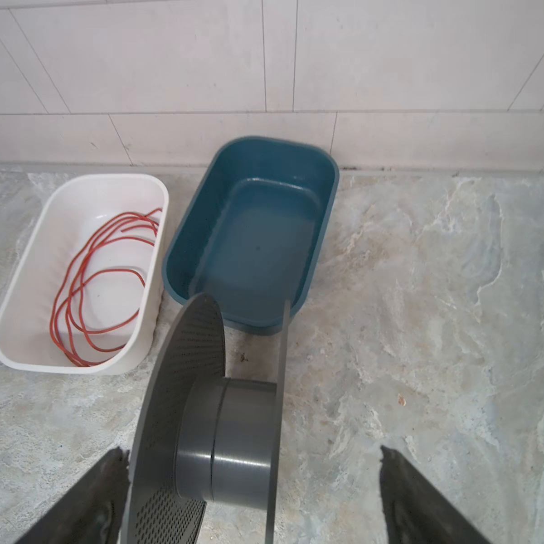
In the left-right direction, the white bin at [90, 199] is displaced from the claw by 221 mm left.
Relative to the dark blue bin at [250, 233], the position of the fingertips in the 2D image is lower.
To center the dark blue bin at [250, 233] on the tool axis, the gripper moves 3 mm right and 35 mm down.
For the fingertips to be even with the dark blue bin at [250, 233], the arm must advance 352 mm.
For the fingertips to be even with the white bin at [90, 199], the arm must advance 381 mm.
